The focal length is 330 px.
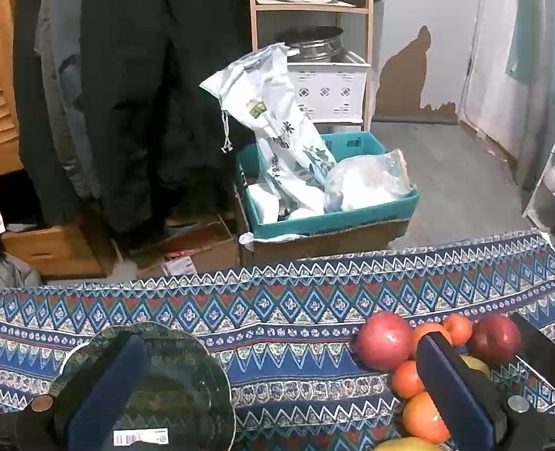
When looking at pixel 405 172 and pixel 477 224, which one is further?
pixel 477 224

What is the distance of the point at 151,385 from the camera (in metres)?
0.359

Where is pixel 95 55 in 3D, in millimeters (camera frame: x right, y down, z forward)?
(-307, -290, 441)

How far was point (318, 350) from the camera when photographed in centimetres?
39.2

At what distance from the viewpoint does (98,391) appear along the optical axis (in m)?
0.074

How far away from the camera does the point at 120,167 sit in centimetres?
55.5

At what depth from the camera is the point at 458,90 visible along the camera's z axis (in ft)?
5.361

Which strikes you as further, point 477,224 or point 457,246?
point 477,224

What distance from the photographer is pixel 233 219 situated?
2.928ft

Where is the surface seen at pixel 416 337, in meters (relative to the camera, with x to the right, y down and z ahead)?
(0.170, 0.135, 0.358)

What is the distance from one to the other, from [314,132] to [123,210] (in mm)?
457

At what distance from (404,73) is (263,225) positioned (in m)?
1.455

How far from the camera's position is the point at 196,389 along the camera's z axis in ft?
1.140

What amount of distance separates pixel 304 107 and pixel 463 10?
1375mm

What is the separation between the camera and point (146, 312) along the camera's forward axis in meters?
0.436

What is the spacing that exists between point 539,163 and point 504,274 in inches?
45.49

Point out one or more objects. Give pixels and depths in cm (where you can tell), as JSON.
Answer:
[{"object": "dark green glass plate", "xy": [152, 418]}, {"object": "fruit", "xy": [384, 340], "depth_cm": 33.7}]

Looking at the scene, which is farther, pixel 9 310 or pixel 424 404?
pixel 9 310
